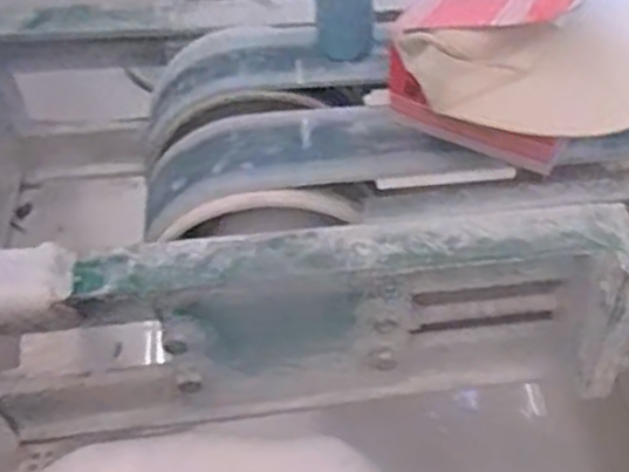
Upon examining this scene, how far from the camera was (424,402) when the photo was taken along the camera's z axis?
1548mm

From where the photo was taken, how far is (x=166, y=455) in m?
0.78

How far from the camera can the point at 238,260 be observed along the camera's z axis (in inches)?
32.53

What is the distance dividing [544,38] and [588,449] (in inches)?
36.46

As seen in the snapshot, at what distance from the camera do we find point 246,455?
2.613ft

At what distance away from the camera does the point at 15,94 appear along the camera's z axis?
1.21 metres

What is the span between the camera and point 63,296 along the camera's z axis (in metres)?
0.81

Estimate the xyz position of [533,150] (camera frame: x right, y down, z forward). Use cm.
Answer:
(22.9, -8.9, 84.7)

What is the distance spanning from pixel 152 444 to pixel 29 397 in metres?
0.25

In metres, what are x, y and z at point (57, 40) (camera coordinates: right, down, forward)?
(-0.323, -0.250, 1.149)

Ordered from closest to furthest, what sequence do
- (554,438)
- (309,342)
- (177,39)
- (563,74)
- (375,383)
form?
(563,74), (309,342), (375,383), (177,39), (554,438)

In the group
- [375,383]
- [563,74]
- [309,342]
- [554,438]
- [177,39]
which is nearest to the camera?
[563,74]

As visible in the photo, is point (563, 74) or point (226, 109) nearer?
point (563, 74)

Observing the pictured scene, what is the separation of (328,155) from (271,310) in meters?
0.18

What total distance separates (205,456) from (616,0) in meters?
0.59

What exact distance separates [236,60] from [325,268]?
1.075ft

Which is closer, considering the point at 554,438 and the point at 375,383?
the point at 375,383

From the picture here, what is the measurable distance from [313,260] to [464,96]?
0.22 meters

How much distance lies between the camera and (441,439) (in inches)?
60.54

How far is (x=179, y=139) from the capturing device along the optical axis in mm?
992

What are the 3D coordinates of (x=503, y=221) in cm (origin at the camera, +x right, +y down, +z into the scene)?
(19.4, -1.4, 83.4)

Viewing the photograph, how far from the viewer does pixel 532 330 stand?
3.096 ft

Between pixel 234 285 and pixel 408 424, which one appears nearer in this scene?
pixel 234 285
